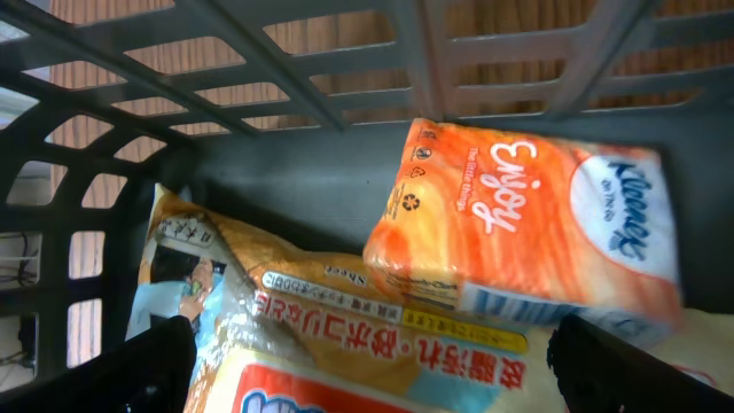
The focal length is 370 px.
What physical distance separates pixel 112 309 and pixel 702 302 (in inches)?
8.58

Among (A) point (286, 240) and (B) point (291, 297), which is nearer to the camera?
(B) point (291, 297)

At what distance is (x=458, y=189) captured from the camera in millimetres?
100

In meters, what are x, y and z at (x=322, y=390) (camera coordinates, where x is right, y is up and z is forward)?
(-0.013, -0.052, 0.106)

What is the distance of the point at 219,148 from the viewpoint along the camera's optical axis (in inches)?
5.96

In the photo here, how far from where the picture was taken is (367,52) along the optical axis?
0.082m

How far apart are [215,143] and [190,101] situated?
41 millimetres

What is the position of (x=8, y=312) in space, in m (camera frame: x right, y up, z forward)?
(-0.124, -0.036, 0.127)

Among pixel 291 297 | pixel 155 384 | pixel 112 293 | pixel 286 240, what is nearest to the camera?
pixel 155 384

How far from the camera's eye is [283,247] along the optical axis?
12.7 centimetres

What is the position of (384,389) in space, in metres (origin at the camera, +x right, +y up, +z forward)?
(0.004, -0.051, 0.103)

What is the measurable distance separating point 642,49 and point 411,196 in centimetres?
6.0

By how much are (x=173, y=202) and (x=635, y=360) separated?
0.145 metres

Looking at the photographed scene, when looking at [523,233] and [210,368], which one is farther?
[210,368]

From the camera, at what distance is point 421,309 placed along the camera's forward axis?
0.105m

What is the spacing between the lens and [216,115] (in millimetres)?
120

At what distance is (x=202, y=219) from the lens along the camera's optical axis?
0.433 feet

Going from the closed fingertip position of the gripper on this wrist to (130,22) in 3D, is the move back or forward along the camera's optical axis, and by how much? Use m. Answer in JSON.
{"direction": "back", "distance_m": 0.024}

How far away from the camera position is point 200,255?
0.124 metres

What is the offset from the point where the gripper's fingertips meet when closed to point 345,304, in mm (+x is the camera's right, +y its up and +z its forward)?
(-6, 5, 15)

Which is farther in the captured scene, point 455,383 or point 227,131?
point 227,131

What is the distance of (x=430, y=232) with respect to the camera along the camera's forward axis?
0.308 feet

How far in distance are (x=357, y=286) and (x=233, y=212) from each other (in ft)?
0.237

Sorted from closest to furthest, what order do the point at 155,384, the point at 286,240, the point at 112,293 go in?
the point at 155,384 < the point at 286,240 < the point at 112,293

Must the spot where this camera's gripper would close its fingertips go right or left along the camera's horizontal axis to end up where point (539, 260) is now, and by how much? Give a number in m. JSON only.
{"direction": "right", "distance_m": 0.042}

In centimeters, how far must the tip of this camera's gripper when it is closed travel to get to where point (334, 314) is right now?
1.7
